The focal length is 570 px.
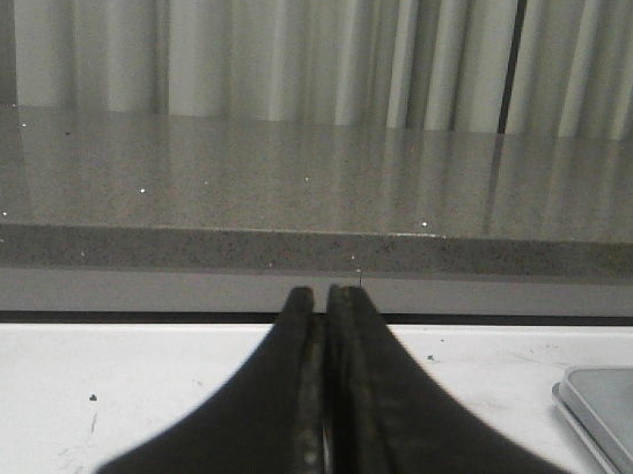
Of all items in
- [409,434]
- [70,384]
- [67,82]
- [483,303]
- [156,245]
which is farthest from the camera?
[67,82]

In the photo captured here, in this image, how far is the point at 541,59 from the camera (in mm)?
1138

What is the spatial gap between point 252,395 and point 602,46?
1.279 metres

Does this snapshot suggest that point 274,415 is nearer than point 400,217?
Yes

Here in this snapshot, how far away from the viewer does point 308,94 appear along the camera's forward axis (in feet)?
3.752

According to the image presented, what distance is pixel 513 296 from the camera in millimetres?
579

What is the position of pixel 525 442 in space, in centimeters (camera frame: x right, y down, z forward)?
(15.2, 14.8, 42.2)

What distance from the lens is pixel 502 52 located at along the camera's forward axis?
3.650 ft

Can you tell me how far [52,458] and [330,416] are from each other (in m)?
0.349

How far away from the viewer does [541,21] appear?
110.5 cm

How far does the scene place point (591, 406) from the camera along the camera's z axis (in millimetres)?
403

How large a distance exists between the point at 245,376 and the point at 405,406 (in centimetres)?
2.4

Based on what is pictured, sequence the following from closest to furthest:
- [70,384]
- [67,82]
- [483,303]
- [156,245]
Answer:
1. [70,384]
2. [156,245]
3. [483,303]
4. [67,82]

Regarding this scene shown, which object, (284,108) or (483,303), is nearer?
(483,303)

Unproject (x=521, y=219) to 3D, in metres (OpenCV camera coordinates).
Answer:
(0.221, -0.019, 0.610)

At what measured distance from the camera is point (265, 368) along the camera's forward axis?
0.089 metres

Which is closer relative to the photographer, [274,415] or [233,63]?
[274,415]

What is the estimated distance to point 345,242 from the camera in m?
0.535

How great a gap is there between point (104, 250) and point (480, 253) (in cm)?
35.1

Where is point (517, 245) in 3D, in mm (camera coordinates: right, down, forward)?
(195, 8, 549)

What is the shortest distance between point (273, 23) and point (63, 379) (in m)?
0.792

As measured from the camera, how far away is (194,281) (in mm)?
543

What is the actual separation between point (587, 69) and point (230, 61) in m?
0.722
